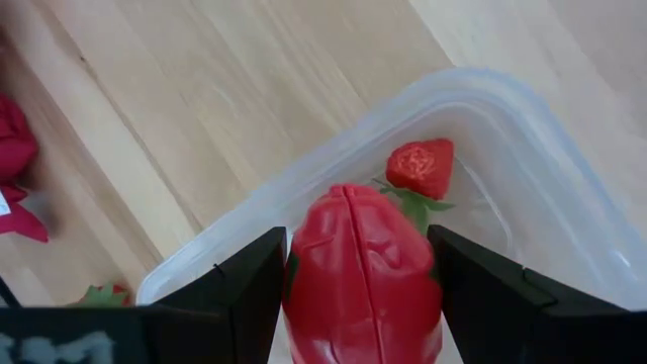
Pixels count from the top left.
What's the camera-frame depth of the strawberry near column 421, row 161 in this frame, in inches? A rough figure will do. I'd estimate 6 inches.
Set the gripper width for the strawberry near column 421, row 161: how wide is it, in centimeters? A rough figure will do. That'd be about 3 centimeters.
